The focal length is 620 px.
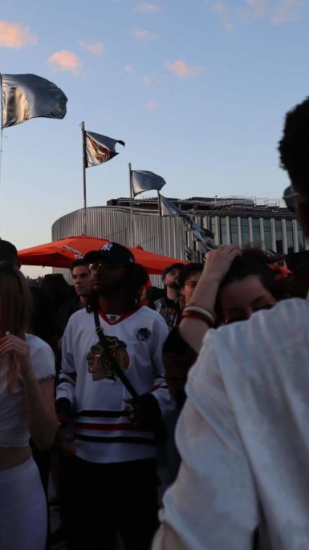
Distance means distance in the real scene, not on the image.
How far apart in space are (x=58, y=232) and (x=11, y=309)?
3619 cm

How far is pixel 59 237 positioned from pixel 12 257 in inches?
1328

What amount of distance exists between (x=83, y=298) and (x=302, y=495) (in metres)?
5.78

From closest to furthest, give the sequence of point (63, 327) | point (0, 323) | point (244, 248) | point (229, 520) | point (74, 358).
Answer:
point (229, 520) < point (244, 248) < point (0, 323) < point (74, 358) < point (63, 327)

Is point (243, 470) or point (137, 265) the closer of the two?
point (243, 470)

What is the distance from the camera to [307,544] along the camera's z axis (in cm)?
94

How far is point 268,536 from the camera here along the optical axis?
0.94 meters

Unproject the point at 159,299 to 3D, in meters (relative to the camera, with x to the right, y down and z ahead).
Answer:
(0.08, 0.40, 10.27)

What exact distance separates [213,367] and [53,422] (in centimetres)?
213

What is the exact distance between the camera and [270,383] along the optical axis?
918mm

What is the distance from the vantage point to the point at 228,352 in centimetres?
93

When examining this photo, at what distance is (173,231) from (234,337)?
33.2 metres

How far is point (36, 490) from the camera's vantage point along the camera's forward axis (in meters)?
2.88

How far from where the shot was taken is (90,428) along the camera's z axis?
11.6ft

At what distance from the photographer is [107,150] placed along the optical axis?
62.9ft

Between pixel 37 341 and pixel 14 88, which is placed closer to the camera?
pixel 37 341

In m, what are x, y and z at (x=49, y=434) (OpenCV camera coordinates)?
(-0.49, 0.73, 2.89)

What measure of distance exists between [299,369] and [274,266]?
116 centimetres

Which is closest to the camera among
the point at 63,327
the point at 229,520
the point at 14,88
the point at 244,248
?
the point at 229,520

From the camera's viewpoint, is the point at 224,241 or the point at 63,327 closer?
the point at 63,327

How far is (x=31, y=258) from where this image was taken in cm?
1071

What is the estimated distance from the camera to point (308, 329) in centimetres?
93

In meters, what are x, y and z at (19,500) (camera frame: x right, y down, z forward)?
(-0.60, 1.00, 2.78)
